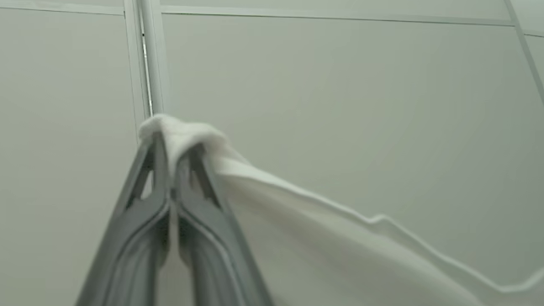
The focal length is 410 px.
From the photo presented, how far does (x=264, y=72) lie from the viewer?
0.65 m

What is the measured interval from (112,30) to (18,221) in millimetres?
296

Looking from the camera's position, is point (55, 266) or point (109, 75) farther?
point (109, 75)

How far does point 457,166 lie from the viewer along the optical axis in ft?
2.57

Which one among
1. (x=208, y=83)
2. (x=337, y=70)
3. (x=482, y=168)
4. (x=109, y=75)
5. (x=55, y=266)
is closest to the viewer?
(x=55, y=266)

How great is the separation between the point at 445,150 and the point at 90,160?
1.944ft

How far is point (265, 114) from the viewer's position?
638 millimetres

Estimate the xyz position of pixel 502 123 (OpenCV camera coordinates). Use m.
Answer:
(0.424, -0.059, 0.863)

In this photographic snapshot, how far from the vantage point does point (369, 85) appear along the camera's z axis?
743 mm

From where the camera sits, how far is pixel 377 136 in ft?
2.37

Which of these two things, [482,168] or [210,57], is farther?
[482,168]

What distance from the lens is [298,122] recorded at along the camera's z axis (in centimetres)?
65.9

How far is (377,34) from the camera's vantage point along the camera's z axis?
30.66 inches

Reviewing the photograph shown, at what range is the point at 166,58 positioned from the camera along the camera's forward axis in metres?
0.58

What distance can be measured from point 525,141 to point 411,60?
27.3cm

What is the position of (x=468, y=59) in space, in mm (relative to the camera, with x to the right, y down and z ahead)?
(373, -183, 865)

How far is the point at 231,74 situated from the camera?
0.62 m

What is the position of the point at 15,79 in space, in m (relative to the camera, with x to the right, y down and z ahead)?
(-0.332, -0.095, 0.478)

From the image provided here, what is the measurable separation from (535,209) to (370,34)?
428 mm

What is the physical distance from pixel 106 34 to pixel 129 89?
0.09m

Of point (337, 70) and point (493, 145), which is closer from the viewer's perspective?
point (337, 70)

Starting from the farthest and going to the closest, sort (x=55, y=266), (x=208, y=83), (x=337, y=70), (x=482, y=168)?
(x=482, y=168), (x=337, y=70), (x=208, y=83), (x=55, y=266)

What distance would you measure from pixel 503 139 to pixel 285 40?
0.46m
